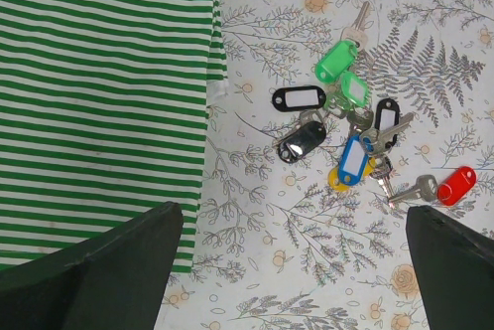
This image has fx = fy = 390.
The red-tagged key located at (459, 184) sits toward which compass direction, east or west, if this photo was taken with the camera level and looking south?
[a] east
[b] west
b
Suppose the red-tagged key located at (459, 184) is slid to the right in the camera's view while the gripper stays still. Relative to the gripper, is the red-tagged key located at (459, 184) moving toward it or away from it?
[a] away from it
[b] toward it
a
